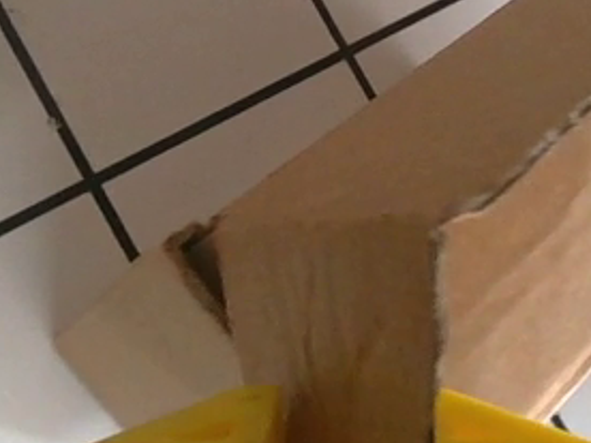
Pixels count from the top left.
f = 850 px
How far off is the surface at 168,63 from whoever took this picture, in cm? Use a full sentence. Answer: Looking through the camera, the surface at 168,63 is about 27.1 cm away.
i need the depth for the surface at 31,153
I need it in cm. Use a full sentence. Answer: The surface at 31,153 appears at a camera distance of 25.2 cm.
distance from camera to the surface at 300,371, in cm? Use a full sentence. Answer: The surface at 300,371 lies at roughly 8.4 cm from the camera.
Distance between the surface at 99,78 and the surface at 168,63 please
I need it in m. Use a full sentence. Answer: The vector from the surface at 99,78 to the surface at 168,63 has a length of 0.023 m.
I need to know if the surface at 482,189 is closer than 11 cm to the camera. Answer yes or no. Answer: yes
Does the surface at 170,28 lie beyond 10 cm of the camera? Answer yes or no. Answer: yes
